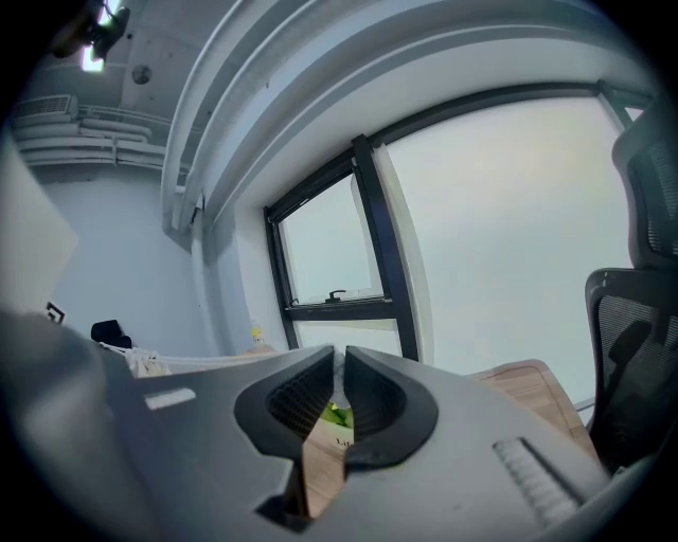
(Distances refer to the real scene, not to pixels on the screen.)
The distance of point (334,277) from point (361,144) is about 77.7 cm.
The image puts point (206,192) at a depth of 123.3 cm.
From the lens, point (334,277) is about 100.3 cm away.
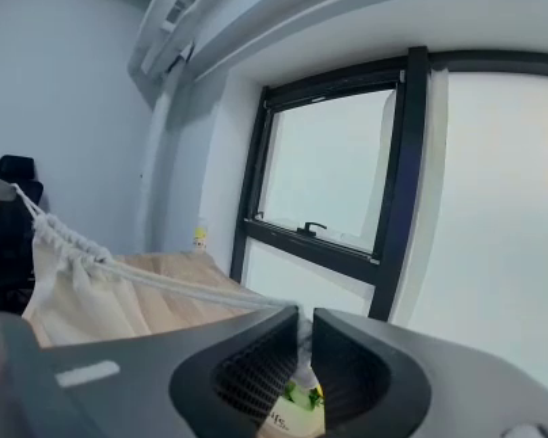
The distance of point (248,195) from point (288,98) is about 62.5 cm.
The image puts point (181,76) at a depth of 137.1 cm.
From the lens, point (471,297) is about 48.1 cm away.
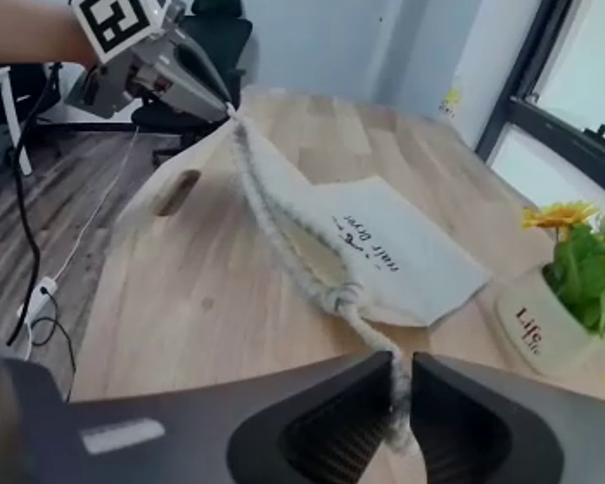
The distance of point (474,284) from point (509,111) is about 103.0 cm.
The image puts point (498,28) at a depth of 60.0 cm.
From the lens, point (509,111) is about 78.2 cm away.
